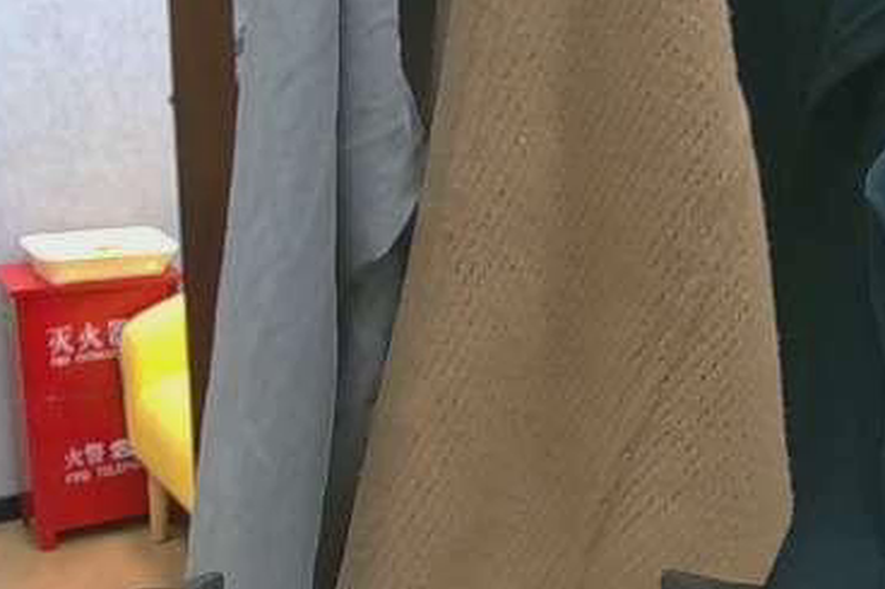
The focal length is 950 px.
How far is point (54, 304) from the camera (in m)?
1.861
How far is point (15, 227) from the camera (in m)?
2.005
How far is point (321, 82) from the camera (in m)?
0.294
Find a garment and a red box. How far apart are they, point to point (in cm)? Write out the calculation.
Garment: at (330, 138), depth ≈ 29.9 cm
Red box: at (85, 479), depth ≈ 199.2 cm
Difference in the image plane ≈ 69.8 cm
Depth difference = 199.2 - 29.9 = 169.3 cm
Straight-line distance = √(difference in the image plane² + depth difference²) = √(69.8² + 169.3²) = 183.1 cm
